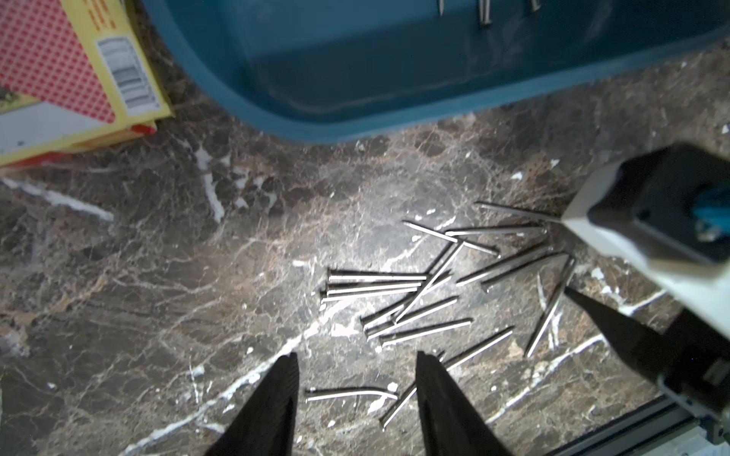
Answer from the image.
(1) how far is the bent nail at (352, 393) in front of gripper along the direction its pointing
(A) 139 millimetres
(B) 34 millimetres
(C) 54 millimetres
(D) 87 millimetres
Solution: (C)
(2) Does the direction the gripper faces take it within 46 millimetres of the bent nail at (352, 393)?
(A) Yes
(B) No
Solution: (B)
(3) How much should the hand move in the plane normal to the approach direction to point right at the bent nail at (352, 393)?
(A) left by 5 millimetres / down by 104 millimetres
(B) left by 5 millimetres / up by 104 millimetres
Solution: (A)
